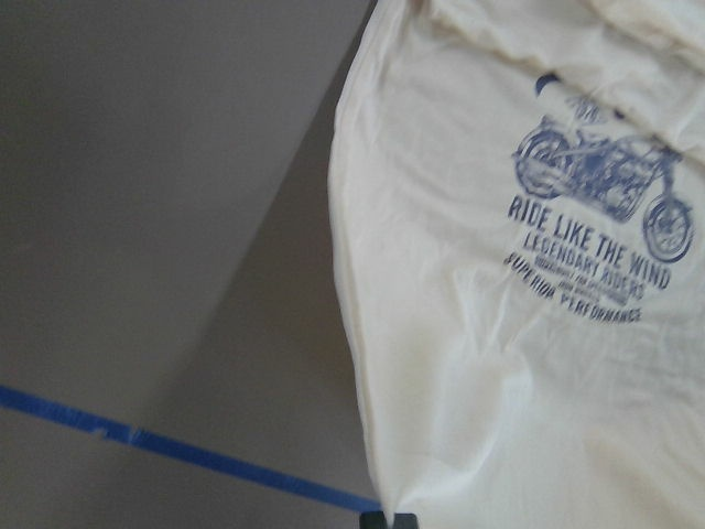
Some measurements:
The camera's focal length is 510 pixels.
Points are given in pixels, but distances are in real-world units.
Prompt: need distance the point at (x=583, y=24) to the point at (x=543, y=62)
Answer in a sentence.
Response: The real-world distance between the point at (x=583, y=24) and the point at (x=543, y=62) is approximately 4.5cm.

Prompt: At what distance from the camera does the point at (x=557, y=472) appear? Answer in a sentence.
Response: The depth of the point at (x=557, y=472) is 36.3cm.

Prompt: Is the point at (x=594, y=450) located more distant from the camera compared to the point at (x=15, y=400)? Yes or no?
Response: Yes.

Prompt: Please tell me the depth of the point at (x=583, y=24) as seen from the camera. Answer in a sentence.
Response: From where the picture was taken, the point at (x=583, y=24) is about 37.0cm away.

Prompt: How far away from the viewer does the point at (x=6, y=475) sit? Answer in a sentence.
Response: Looking through the camera, the point at (x=6, y=475) is about 27.6cm away.

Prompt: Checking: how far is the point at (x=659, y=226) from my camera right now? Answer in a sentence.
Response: Along the camera's viewing axis, the point at (x=659, y=226) is 39.6cm out.

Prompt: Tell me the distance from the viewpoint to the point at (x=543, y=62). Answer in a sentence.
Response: In this image, the depth of the point at (x=543, y=62) is roughly 36.2cm.

